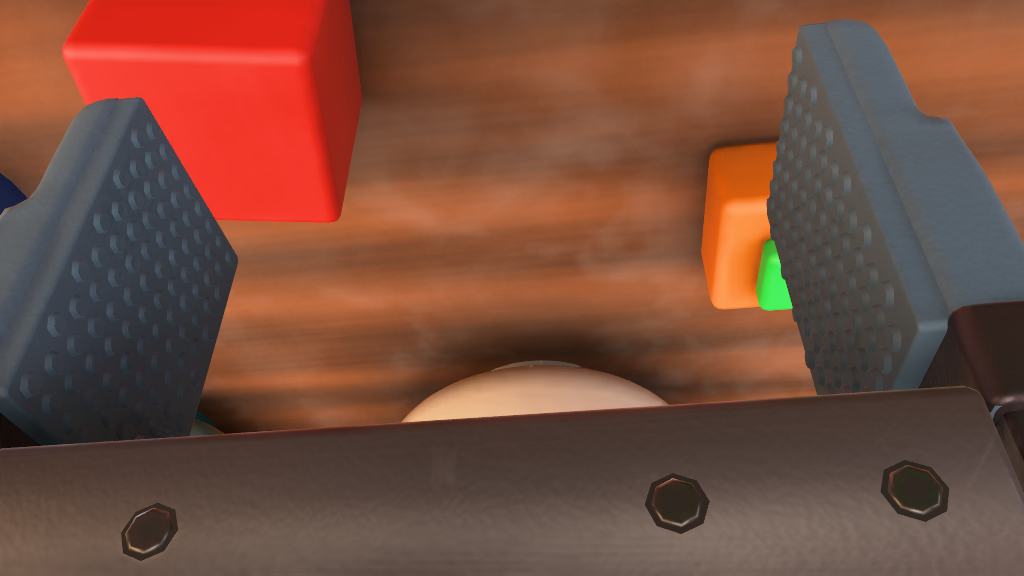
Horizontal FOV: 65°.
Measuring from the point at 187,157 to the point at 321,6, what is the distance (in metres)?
0.045

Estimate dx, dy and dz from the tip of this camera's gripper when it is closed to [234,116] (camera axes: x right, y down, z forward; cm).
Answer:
(-5.4, -1.5, 4.1)

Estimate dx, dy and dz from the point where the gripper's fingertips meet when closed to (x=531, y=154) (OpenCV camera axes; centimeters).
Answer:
(1.1, -2.0, 11.6)

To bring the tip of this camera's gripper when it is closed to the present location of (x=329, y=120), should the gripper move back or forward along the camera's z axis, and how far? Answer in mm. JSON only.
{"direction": "forward", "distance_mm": 51}

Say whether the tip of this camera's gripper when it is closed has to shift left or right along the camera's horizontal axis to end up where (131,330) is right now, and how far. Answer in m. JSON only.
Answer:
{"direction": "left", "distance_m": 0.047}

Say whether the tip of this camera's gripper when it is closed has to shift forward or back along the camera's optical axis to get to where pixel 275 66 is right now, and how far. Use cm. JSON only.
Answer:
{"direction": "forward", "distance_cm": 3.1}

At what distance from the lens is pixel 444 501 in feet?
0.213

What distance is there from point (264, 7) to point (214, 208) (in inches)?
1.98

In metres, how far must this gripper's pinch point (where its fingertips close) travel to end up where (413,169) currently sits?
0.124

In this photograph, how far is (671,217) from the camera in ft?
0.876

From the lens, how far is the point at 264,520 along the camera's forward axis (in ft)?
0.216

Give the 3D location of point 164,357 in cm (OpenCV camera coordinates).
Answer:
(-5.1, 1.0, 11.9)

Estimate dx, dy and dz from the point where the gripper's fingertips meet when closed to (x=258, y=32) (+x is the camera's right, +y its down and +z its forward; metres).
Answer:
(-0.046, -0.031, 0.034)

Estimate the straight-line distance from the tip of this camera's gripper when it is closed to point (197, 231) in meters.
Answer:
0.048

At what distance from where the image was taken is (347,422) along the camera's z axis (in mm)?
374

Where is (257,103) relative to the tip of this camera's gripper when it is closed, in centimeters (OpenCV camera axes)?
(-4.8, -1.8, 3.9)

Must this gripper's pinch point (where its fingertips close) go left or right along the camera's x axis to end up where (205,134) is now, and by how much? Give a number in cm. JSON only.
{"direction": "left", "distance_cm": 6.1}

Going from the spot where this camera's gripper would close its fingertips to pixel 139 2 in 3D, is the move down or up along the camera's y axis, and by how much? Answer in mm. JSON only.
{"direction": "up", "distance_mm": 39}

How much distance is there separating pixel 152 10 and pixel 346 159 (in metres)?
0.055

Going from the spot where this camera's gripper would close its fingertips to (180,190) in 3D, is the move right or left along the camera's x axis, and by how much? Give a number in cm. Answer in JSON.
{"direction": "left", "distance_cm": 4.8}
